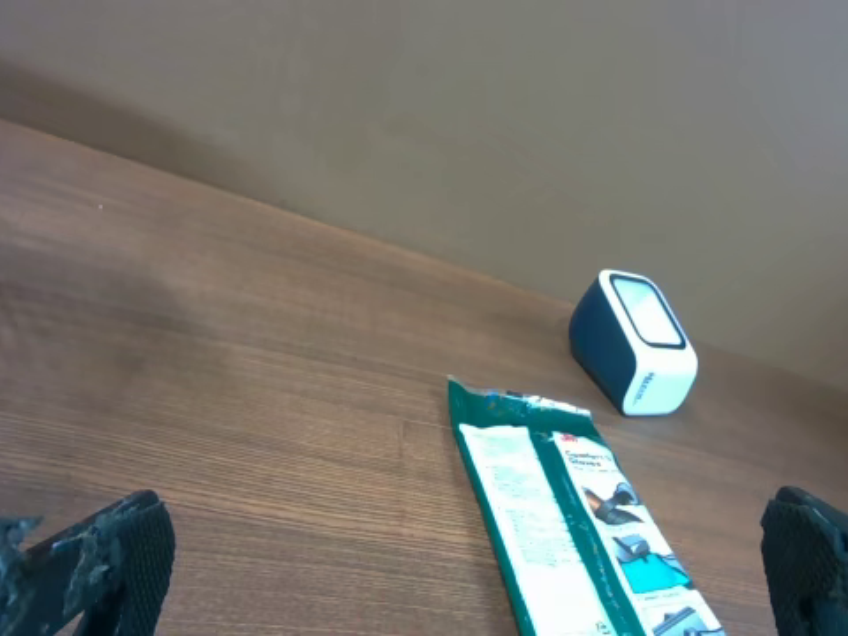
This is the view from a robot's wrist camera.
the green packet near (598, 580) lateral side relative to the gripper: right
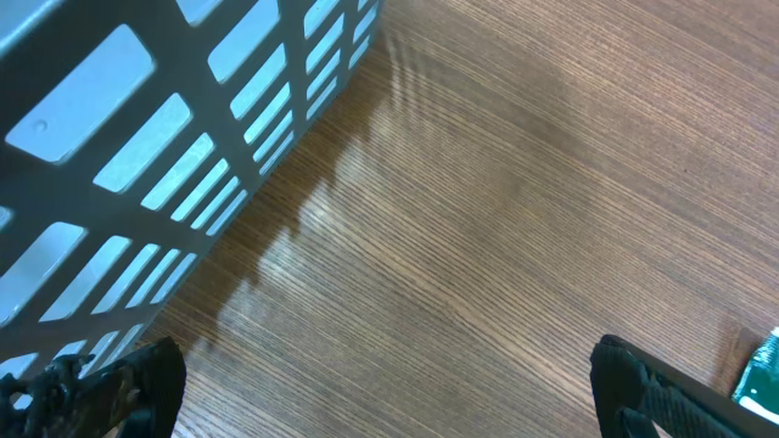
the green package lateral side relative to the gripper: right
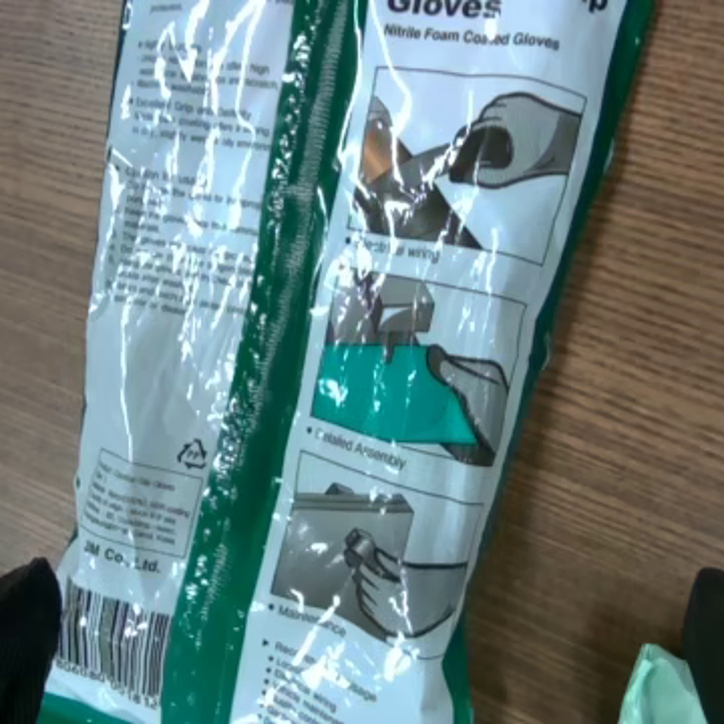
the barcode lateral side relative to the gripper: left
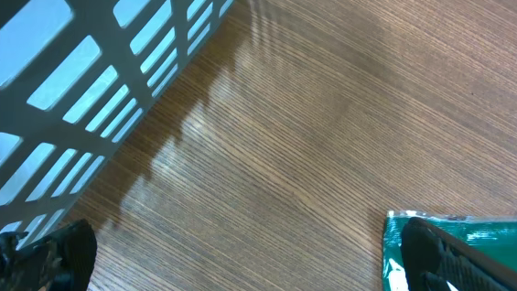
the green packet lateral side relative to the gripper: right
